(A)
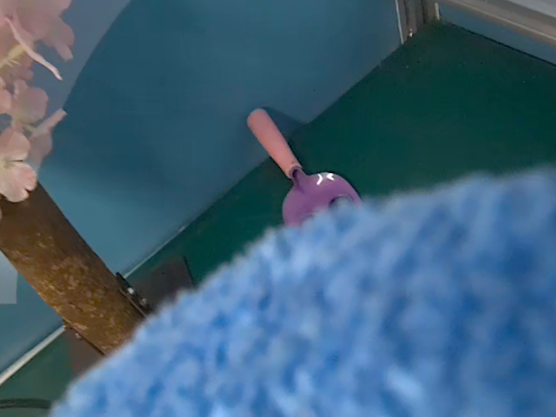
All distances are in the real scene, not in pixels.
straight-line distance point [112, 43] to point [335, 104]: 10.6 inches.
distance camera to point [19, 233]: 14.3 inches.
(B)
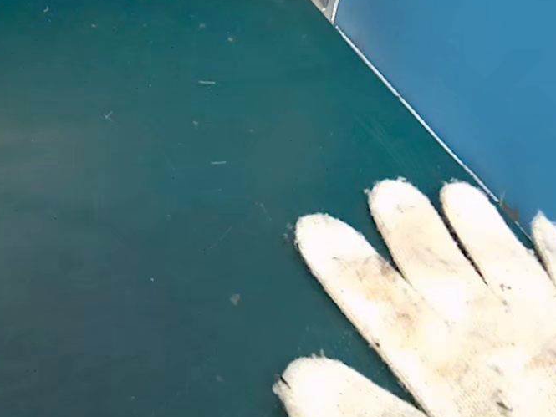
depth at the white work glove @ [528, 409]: 8.9 inches.
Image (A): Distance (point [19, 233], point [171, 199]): 11.3 inches.
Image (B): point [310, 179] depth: 12.2 inches.
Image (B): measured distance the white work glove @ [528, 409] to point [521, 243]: 3.9 inches.
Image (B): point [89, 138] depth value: 12.0 inches.
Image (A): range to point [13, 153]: 12.2 inches.
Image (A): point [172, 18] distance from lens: 22.3 inches.
